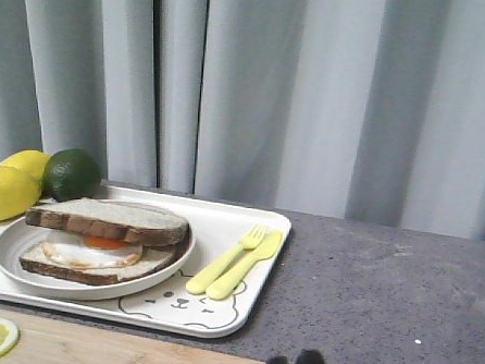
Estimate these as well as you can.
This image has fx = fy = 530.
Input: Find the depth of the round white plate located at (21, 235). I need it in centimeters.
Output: The camera is 57 cm from the round white plate located at (21, 235).
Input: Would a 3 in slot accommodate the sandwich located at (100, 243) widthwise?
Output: no
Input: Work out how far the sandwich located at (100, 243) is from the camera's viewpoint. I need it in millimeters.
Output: About 546 mm from the camera.
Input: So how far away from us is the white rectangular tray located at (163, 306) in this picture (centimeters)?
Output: 51 cm, roughly.
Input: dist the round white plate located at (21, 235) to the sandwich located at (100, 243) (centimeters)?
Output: 10 cm or so.
